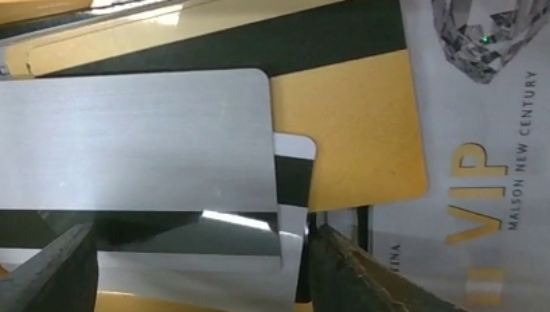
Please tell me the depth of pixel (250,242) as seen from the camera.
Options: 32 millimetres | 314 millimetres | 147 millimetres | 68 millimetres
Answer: 147 millimetres
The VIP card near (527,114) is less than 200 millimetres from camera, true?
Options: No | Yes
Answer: Yes
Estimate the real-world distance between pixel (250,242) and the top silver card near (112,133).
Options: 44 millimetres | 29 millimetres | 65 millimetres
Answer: 44 millimetres
